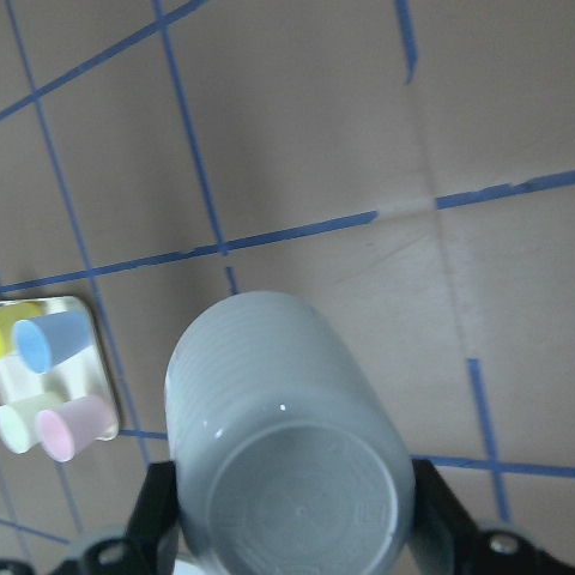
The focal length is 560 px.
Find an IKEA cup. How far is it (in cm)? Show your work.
Position in the image: (47, 340)
Edges: (17, 350), (90, 334)
Apparent size = √((90 − 17)² + (350 − 334)²) = 75 px
Actual size ≈ 9.6 cm
Depth = focal length × actual size / apparent size = 560 × 9.6 / 75 = 71.7 cm
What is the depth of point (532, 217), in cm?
42.2
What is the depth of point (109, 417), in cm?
79.7
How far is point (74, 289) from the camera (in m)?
0.785
